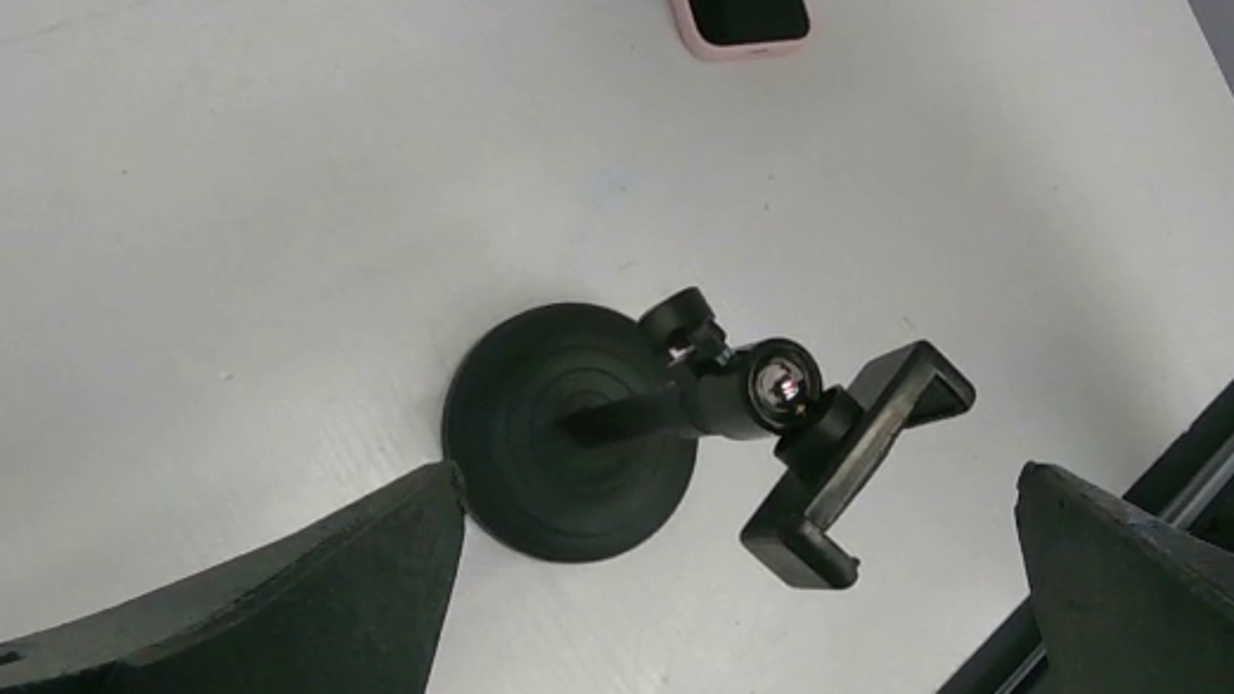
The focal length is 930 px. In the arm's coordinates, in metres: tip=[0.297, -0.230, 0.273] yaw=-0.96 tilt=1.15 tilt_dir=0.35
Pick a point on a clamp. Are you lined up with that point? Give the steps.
Clamp: pixel (853, 455)
Going straight down, the gripper lands at: (425, 528)
Offset right in the image ~ 0.073 m
Offset up in the image ~ 0.015 m
Image right, in the arm's axes = (cos(yaw), sin(yaw)) = (cos(-0.96), sin(-0.96)) = (0.574, -0.819)
Image up, in the arm's axes = (-sin(yaw), cos(yaw)) = (0.819, 0.574)
Move = offset right * image right + offset up * image up = 0.073 * (0.574, -0.819) + 0.015 * (0.819, 0.574) = (0.054, -0.051) m
Target = tip + move = (0.297, -0.230) + (0.054, -0.051) = (0.351, -0.281) m
Distance to move = sqrt(0.054**2 + (-0.051)**2) = 0.074 m
Lined up (within 0.02 m)? 0.074 >= 0.02, so no
